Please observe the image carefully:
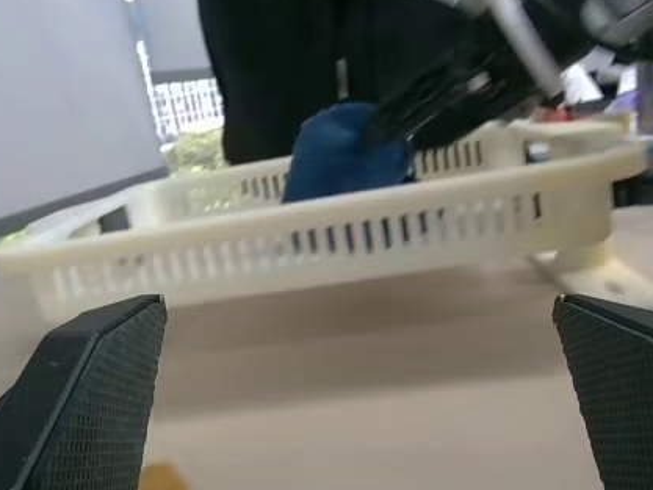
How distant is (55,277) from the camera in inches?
12.13

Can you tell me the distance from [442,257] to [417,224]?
23 millimetres

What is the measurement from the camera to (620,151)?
31.5cm

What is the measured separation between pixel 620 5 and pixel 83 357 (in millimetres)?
355

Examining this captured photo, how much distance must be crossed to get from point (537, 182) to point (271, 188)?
0.30m

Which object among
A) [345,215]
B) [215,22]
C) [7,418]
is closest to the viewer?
[7,418]

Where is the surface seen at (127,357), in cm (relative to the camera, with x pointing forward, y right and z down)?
(8.3, -2.7, 1.6)

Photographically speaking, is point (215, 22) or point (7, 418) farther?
point (215, 22)

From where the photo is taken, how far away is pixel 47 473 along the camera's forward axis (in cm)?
5.8

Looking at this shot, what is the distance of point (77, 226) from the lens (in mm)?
410

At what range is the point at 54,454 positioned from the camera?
0.06 meters

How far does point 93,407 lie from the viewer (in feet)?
0.23

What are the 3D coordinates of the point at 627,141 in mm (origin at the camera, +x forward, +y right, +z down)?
(353, 169, -58)

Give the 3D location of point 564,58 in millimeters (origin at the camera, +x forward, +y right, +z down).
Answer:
(350, 132, -104)

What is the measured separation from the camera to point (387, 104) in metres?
0.39

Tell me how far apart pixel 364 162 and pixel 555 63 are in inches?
4.85

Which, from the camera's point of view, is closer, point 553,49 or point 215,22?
point 553,49

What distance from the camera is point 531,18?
344 millimetres

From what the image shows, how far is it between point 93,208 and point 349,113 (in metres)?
0.21

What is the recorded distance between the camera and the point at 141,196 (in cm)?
54.0

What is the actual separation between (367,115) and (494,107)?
0.08 metres

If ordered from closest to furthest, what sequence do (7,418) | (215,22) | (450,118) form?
(7,418), (450,118), (215,22)

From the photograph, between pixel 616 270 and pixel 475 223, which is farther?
pixel 616 270
